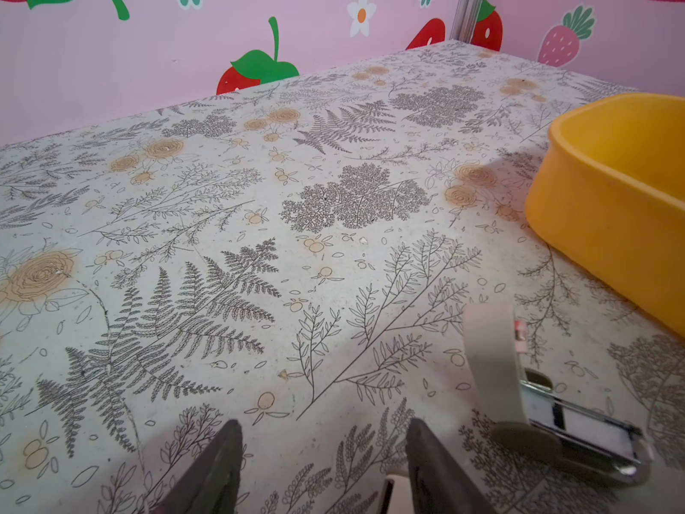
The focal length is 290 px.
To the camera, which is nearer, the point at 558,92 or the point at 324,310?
the point at 324,310

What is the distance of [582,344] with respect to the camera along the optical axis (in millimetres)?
174

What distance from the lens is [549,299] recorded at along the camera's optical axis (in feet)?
0.639

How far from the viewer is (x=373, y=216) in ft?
0.803

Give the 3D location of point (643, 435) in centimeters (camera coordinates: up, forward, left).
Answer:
(-8.0, 14.2, -14.4)

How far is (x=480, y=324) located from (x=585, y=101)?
0.481m

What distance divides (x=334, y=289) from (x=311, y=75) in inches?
16.26

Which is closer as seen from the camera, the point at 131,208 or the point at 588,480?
the point at 588,480

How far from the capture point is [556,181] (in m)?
0.204

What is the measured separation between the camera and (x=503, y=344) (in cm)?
9.5

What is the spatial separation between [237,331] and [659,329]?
25.7cm

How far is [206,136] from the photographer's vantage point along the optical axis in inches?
13.06

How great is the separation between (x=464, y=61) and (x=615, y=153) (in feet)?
1.150

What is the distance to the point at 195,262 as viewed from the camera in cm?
20.5

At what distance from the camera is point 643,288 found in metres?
0.181

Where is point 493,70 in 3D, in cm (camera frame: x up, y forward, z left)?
(29.0, 50.6, -25.0)

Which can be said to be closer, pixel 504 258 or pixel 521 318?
pixel 521 318
